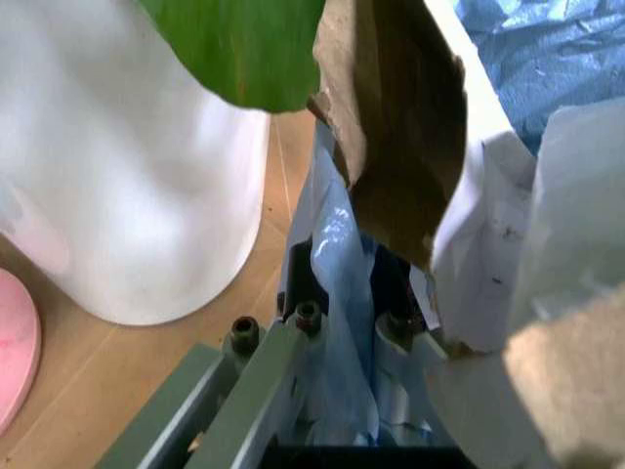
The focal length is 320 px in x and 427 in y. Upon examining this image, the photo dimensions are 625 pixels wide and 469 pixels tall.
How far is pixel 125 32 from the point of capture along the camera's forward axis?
17.8 centimetres

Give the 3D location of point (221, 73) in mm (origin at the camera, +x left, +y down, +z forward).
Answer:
(34, -46, 120)

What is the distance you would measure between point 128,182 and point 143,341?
0.845ft

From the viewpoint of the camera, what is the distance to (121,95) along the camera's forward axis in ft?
0.66

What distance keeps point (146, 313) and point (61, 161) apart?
0.24 meters

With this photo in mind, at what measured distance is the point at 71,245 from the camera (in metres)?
0.30

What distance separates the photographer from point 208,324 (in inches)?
18.59

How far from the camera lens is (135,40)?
0.18 meters

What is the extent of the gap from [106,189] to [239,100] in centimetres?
18.4

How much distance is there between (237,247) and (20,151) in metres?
0.26

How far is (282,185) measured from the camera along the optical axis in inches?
23.21

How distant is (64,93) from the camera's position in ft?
0.62

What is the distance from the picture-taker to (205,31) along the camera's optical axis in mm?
111

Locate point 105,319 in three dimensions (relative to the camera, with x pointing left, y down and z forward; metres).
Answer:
(0.287, 0.089, 0.439)

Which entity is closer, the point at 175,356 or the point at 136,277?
the point at 136,277

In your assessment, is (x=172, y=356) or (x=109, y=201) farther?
(x=172, y=356)

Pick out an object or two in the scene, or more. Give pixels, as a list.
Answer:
- blue bag (338, 323)

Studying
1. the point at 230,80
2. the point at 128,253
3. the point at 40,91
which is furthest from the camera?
the point at 128,253
